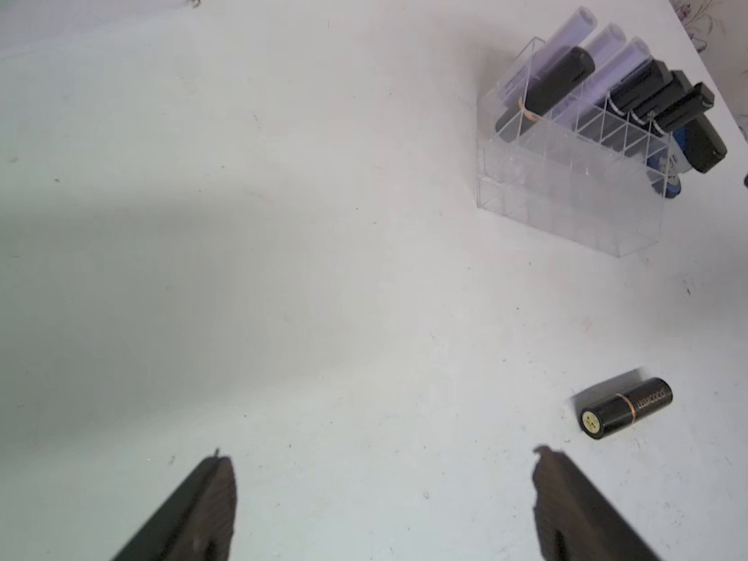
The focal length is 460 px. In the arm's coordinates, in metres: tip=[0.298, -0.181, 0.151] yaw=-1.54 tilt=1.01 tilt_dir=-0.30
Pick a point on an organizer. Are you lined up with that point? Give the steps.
Organizer: pixel (570, 176)
Spot straight below the gripper: (243, 464)
Gap right in the picture ~ 0.247 m
Gap up in the picture ~ 0.208 m
Picture right, in the arm's axes = (cos(yaw), sin(yaw)) = (cos(-1.54), sin(-1.54)) = (0.031, -1.000)
Picture up, in the arm's axes = (-sin(yaw), cos(yaw)) = (1.000, 0.031)
Move = gap right * picture right + gap up * picture up = 0.247 * (0.031, -1.000) + 0.208 * (1.000, 0.031) = (0.216, -0.241) m
Goal = tip + move = (0.298, -0.181) + (0.216, -0.241) = (0.514, -0.422) m
Distance to move = sqrt(0.216**2 + (-0.241)**2) = 0.324 m
Lined up (within 0.02 m)? 0.324 >= 0.02, so no
